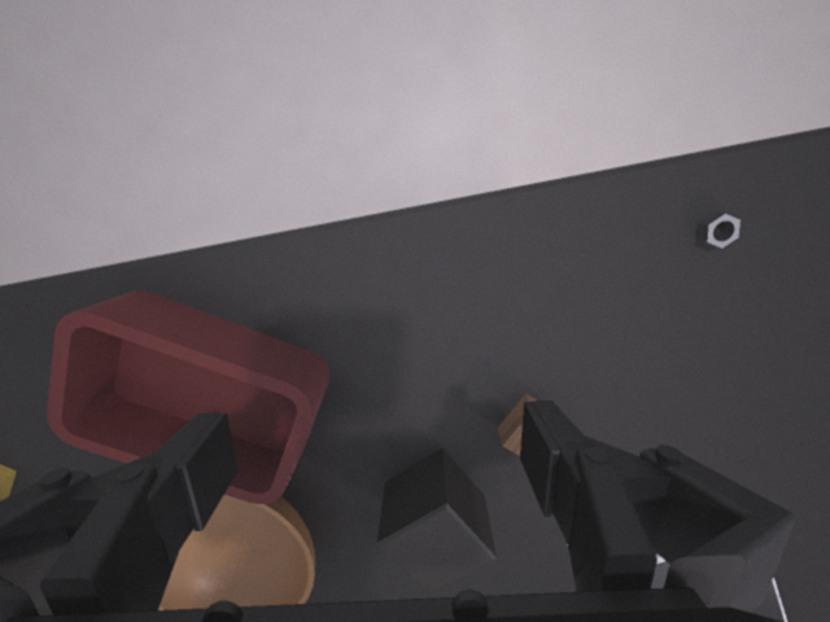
Measured against the claw, the tray at (x=166, y=391) lies left.
To land the fingertips on the bowl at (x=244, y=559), translate the gripper 9.3 centimetres to the left, 15.2 centimetres down and 8.4 centimetres forward.
The Euclidean distance from the gripper fingertips to the nut is 17.3 centimetres.
Getting the fingertips onto point (x=366, y=442) requires moving 1.5 centimetres to the left, 6.8 centimetres down and 8.5 centimetres forward.
The z-distance from the camera to the tray at (x=166, y=391) is 19.6 centimetres.
